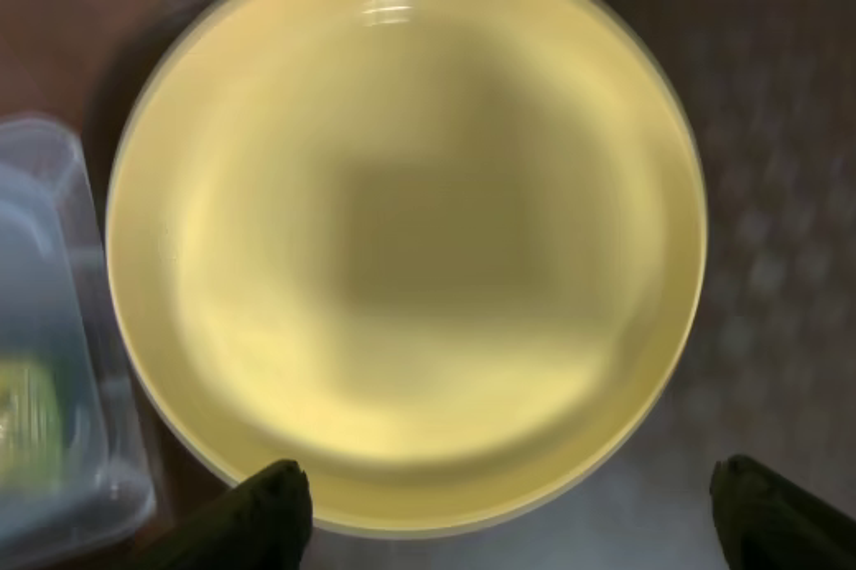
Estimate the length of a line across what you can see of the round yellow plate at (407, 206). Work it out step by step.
Actual span: about 18.6 cm
Edges: (109, 268), (702, 268)
Apparent span = 702 - 109 = 593 px
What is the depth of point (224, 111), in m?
0.182
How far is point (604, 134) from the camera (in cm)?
18.2
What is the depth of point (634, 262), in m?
0.182
